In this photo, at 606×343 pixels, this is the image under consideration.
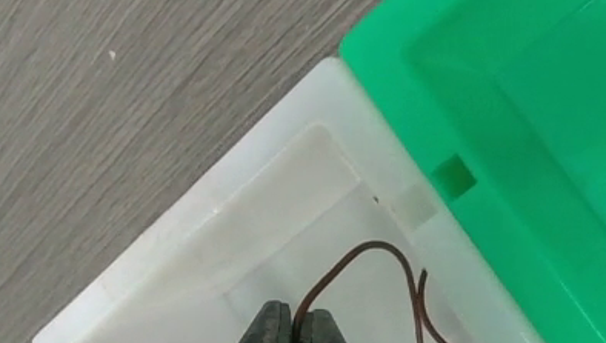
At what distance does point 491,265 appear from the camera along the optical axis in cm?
12.1

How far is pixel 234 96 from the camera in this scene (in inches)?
9.36

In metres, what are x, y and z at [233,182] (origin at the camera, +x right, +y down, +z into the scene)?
(-0.016, 0.003, 0.149)

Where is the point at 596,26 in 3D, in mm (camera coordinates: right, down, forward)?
(77, -38, 180)

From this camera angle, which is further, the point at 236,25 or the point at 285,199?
the point at 236,25

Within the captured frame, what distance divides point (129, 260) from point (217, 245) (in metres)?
0.022

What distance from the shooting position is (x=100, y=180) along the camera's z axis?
0.271m

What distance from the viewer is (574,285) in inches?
4.57

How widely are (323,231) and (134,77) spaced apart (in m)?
0.097

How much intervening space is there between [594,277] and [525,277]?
0.078ft

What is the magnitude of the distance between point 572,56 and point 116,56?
0.166 metres

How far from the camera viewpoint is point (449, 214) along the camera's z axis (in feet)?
0.410

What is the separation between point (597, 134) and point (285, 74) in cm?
10.0

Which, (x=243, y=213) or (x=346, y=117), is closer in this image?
(x=346, y=117)

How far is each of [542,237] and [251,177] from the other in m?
0.062

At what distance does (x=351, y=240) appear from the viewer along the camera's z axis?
8.60 inches

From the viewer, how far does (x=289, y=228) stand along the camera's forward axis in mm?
224

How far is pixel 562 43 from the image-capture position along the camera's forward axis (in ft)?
0.602

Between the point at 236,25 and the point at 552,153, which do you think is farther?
the point at 236,25

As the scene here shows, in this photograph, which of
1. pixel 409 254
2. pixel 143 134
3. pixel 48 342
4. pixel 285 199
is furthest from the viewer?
pixel 143 134

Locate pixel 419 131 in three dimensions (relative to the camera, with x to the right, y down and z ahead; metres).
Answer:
(0.022, -0.007, 0.126)

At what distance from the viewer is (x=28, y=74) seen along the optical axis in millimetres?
285

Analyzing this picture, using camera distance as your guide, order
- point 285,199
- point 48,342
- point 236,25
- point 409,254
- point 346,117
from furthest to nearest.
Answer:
point 236,25 > point 409,254 > point 48,342 > point 285,199 > point 346,117
